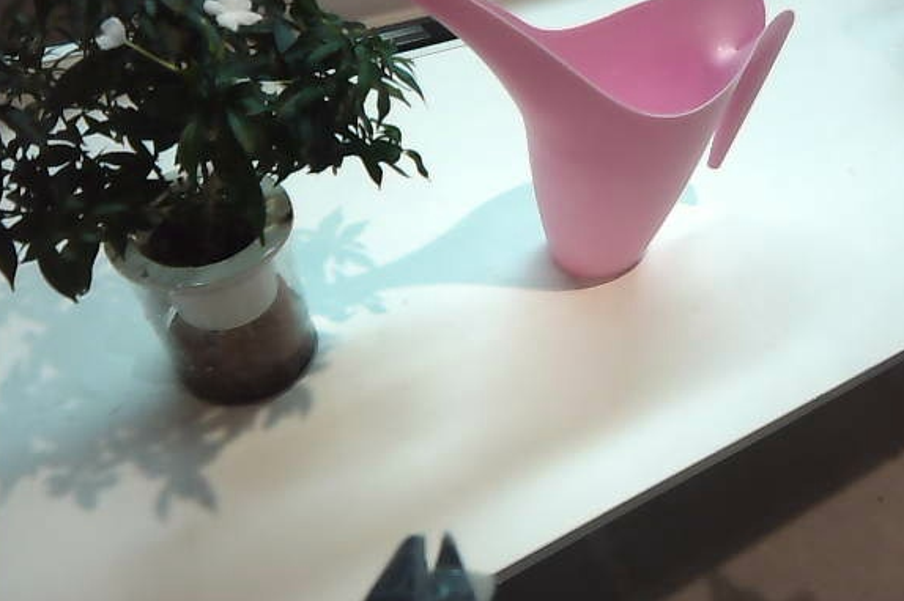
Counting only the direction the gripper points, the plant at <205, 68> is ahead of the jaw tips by 24.1 cm.
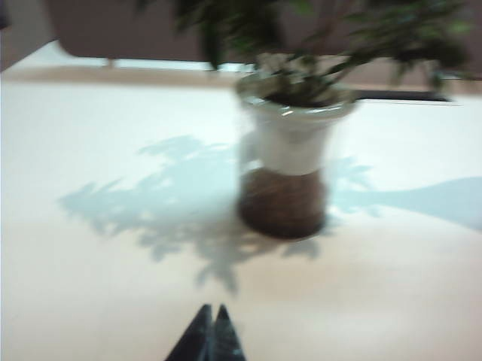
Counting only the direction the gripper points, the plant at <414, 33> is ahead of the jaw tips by 20.8 cm.
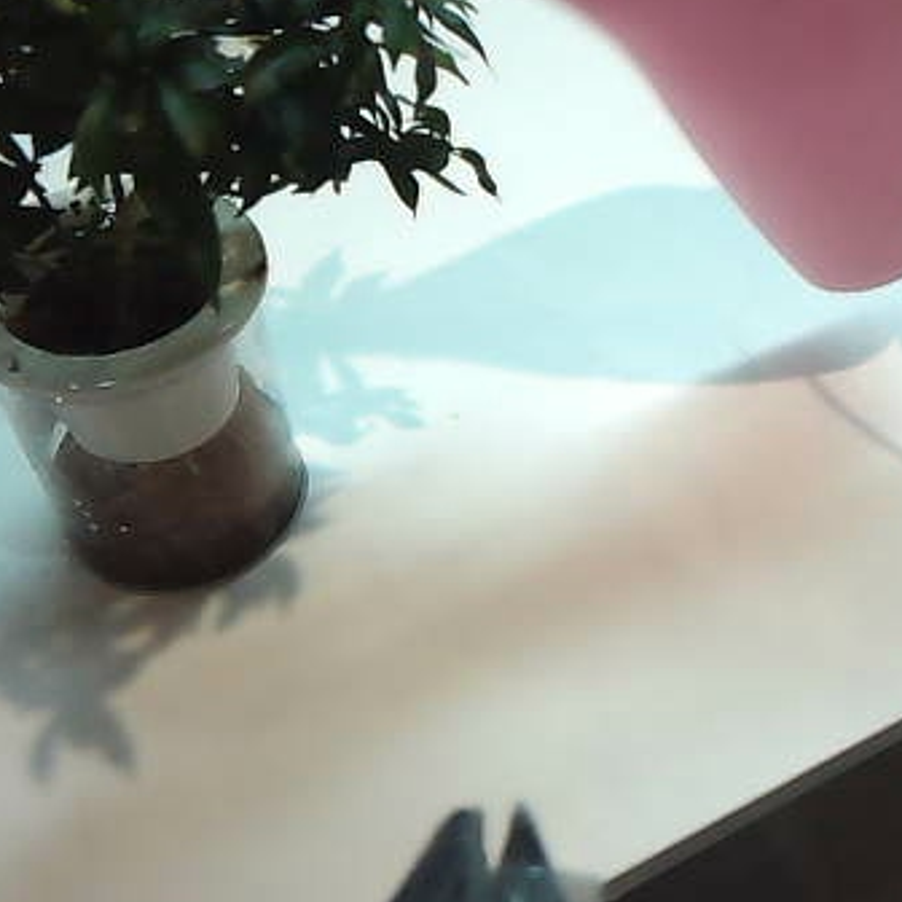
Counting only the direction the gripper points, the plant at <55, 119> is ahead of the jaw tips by 24.9 cm.
